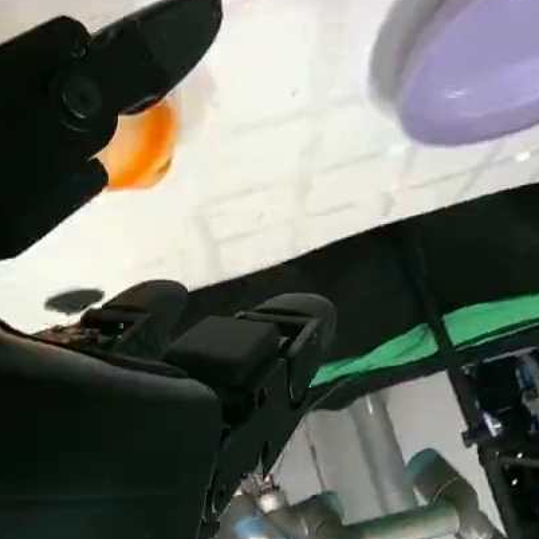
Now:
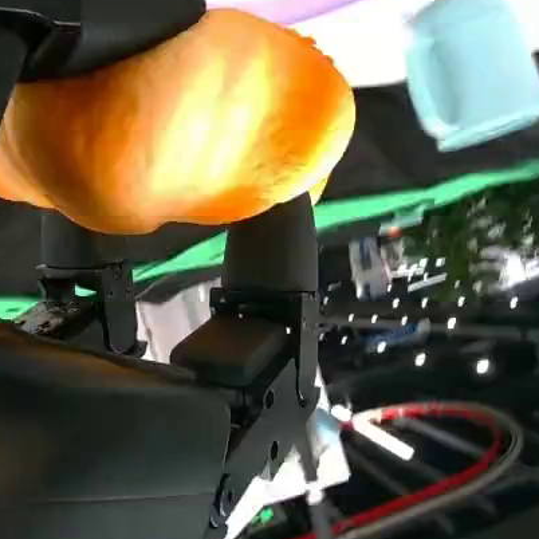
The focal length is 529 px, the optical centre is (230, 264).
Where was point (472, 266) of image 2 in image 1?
out of view
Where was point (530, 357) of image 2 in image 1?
out of view
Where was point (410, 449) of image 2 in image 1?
out of view
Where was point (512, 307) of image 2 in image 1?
out of view
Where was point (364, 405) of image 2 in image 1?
out of view
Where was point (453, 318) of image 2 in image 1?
out of view
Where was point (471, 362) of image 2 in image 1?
out of view
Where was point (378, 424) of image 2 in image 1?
out of view
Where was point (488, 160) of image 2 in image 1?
out of view
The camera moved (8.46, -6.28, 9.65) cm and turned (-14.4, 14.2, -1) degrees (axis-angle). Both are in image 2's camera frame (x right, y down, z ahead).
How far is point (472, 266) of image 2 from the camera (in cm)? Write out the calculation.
In image 1: out of view, so can't triangulate
Depth by eye: about 376.9 cm
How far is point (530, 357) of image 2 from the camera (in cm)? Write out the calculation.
In image 1: out of view, so can't triangulate
Depth by eye: about 403.0 cm
